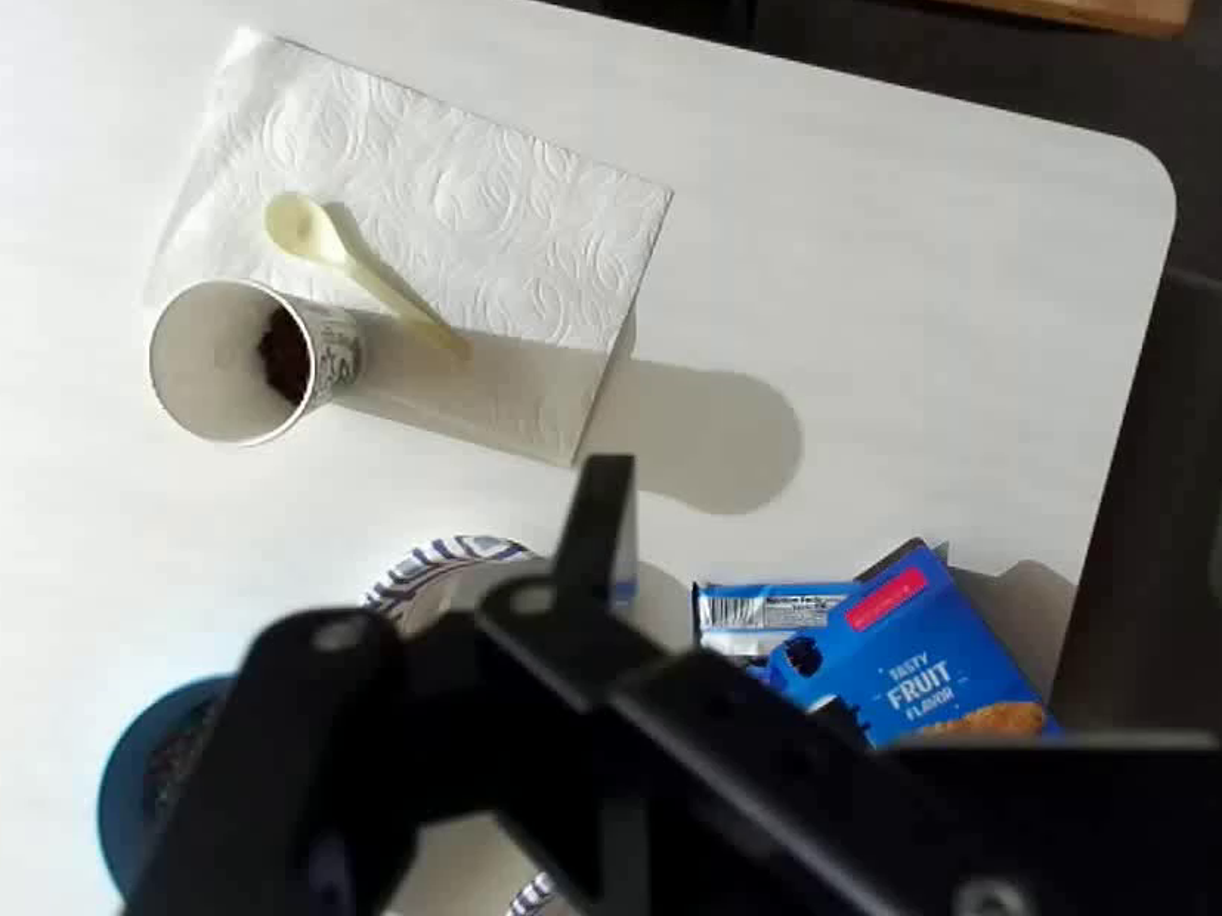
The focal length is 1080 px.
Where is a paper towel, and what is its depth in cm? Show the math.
Location: (473, 206)
Edge pixels: (187, 171), (618, 336)
Apparent span = √((618 − 187)² + (336 − 171)²) = 462 px
True span ≈ 28.3 cm
Depth = focal length × true span / apparent span = 1080 × 28.3 / 462 = 66.2 cm
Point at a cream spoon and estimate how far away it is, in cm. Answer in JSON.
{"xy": [305, 228], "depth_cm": 66.1}
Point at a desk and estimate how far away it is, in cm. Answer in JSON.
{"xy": [875, 223], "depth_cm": 65.2}
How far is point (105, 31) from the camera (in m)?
0.662
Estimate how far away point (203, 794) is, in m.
0.087
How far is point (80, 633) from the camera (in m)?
0.692
